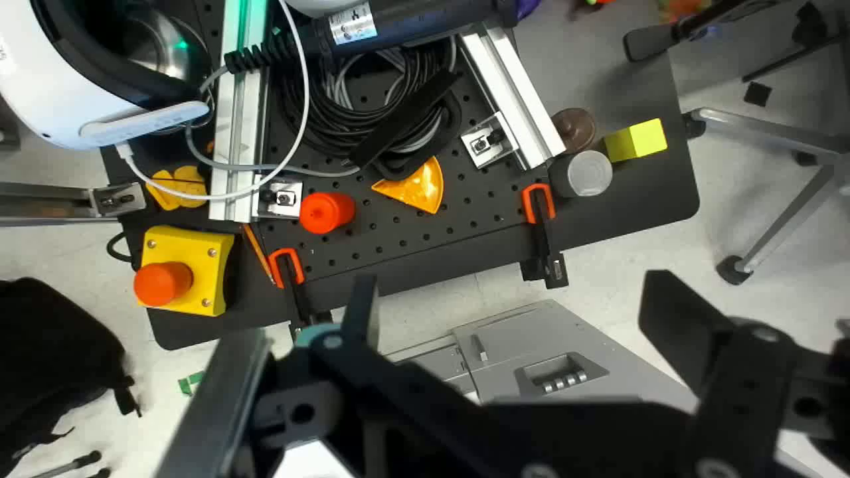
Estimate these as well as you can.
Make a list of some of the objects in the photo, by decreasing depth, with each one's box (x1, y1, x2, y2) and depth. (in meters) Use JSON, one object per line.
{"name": "black backpack", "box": [0, 278, 141, 477], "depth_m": 1.092}
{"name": "orange plastic wedge", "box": [371, 157, 444, 214], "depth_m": 0.493}
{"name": "brown round object", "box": [552, 108, 596, 154], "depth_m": 0.484}
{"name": "yellow cube", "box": [604, 118, 667, 163], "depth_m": 0.476}
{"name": "yellow emergency stop box", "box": [141, 226, 234, 317], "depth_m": 0.459}
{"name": "red plastic cap", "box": [299, 193, 355, 234], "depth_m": 0.442}
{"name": "red plastic cap", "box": [133, 262, 193, 307], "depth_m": 0.414}
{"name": "white VR headset", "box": [0, 0, 210, 149], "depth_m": 0.354}

